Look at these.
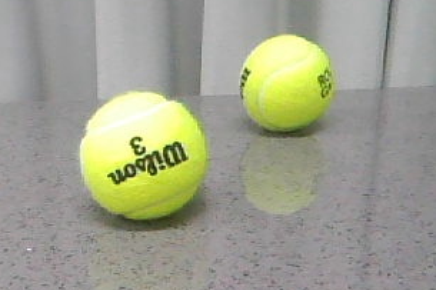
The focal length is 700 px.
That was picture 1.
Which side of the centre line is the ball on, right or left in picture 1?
left
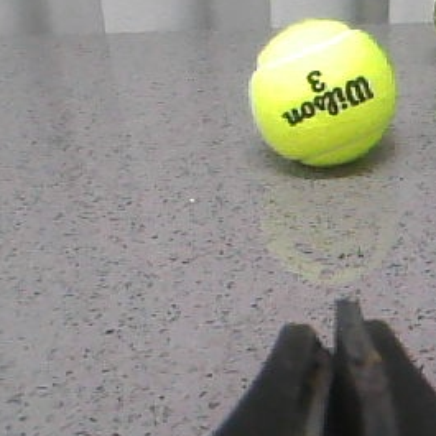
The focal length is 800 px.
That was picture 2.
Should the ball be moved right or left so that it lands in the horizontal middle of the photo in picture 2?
left
